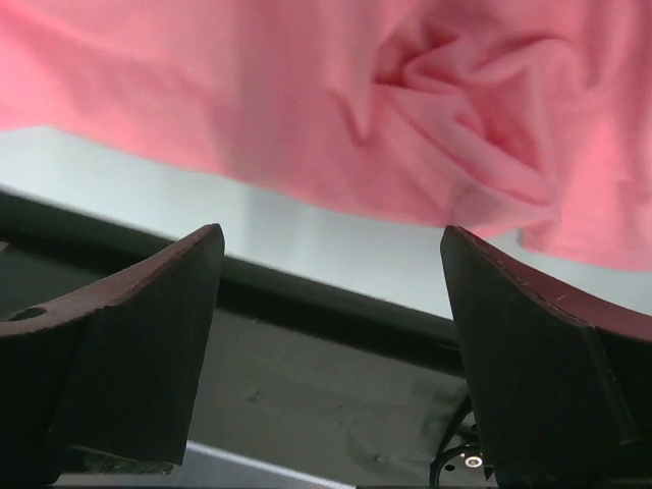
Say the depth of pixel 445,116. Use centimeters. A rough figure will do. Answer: 17 centimeters
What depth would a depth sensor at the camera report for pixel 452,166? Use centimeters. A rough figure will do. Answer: 17 centimeters
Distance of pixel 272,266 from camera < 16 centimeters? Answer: no
